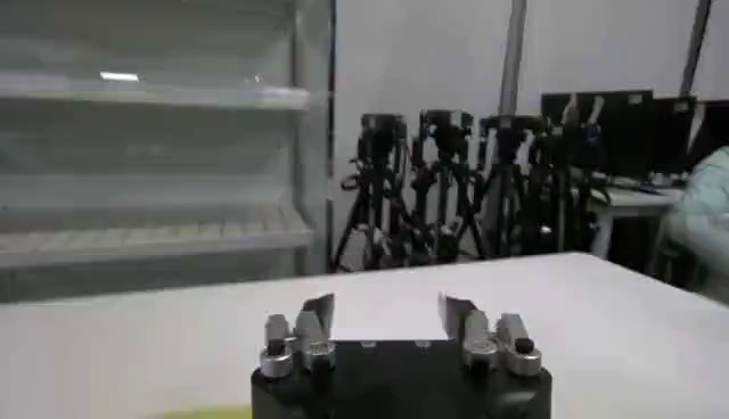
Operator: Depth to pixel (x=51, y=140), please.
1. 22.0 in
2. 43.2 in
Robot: 2.
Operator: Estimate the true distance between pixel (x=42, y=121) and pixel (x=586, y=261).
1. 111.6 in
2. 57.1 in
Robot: 2.
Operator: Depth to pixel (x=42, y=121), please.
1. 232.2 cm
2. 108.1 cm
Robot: 2.
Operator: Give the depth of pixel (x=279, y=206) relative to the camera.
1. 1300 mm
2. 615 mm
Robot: 1.
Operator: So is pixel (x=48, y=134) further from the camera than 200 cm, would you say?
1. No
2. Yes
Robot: 1.
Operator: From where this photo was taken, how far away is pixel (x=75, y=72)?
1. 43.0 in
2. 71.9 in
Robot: 1.
